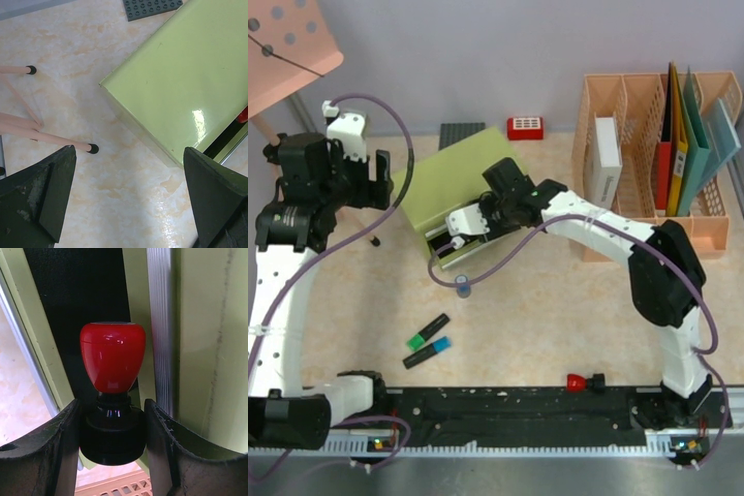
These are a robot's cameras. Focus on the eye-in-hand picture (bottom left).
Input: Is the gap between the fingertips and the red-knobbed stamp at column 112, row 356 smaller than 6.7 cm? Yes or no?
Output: Yes.
